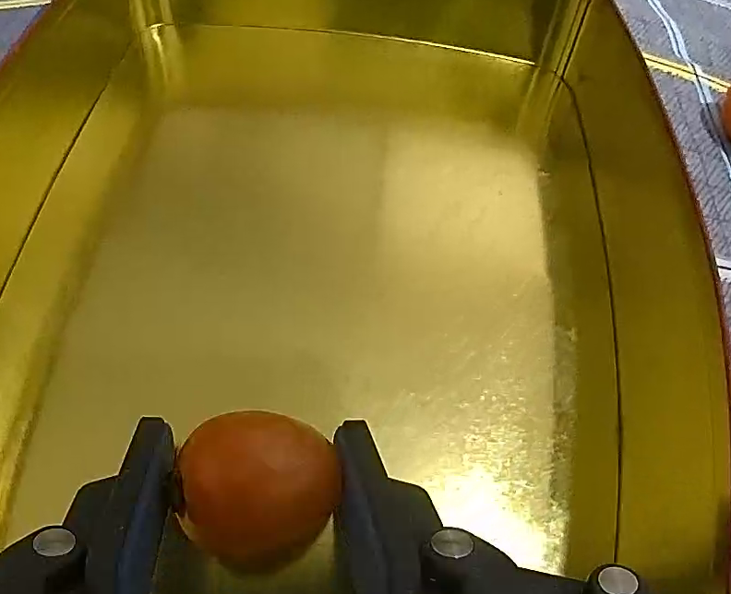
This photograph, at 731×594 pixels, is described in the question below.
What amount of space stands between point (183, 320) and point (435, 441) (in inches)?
2.83

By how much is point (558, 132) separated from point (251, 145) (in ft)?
0.358

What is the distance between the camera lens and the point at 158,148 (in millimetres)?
171

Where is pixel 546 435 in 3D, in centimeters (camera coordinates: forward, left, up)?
(13.9, -4.8, -3.5)

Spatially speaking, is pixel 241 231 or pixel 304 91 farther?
pixel 304 91

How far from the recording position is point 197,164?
0.554 feet

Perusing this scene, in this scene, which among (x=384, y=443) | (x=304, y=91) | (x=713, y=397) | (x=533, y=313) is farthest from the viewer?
(x=304, y=91)

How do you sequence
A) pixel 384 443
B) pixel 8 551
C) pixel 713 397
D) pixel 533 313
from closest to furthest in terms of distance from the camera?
pixel 8 551 < pixel 713 397 < pixel 384 443 < pixel 533 313

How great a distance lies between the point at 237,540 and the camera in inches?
3.81

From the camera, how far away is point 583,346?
6.00 inches

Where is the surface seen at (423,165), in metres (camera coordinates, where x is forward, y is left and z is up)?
(0.177, -0.019, 0.041)

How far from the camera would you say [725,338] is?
0.325 ft

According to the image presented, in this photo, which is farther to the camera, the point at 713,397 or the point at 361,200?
the point at 361,200

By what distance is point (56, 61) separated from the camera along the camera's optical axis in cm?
14.3

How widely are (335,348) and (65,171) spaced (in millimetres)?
105

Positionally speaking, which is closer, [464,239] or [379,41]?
[464,239]

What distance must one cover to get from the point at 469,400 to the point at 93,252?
11.2cm

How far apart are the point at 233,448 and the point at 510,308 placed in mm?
89

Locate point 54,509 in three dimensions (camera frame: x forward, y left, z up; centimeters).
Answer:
(11.5, 7.2, -5.2)

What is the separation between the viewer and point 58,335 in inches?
5.37

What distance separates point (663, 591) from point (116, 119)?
0.209m

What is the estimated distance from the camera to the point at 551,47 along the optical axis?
197mm

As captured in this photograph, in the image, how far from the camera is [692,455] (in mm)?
102
